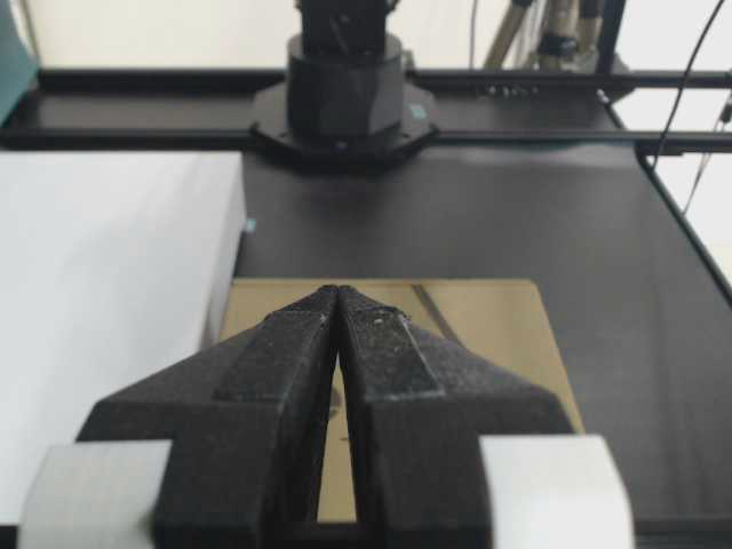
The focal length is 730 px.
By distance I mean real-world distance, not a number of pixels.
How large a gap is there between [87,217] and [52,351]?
13.5 centimetres

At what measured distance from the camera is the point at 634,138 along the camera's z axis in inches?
31.79

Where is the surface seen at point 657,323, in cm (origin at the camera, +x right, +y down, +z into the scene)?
(23.1, 4.0, 55.1)

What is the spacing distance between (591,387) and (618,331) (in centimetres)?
7.1

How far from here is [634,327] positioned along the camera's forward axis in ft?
1.791

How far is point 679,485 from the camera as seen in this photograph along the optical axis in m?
0.424

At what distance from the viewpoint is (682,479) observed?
0.427 m

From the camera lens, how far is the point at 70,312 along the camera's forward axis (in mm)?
388

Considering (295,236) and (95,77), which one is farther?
(95,77)

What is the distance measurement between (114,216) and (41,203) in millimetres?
55

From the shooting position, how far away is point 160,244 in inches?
17.61

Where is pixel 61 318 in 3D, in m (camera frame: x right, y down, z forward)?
(-0.154, 0.026, 0.384)

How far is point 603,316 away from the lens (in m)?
0.556

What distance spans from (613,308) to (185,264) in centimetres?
33.2

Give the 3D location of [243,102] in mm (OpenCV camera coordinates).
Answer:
(-129, -197, 858)

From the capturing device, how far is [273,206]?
2.244 feet

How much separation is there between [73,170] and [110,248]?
4.61 inches

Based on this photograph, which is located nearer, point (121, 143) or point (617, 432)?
point (617, 432)

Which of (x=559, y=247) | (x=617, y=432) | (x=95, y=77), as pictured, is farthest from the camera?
(x=95, y=77)

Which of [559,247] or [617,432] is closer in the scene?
[617,432]

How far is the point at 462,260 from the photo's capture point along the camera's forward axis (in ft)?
2.019

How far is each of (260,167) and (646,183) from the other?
40.2 cm

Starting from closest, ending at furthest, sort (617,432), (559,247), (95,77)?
(617,432) → (559,247) → (95,77)
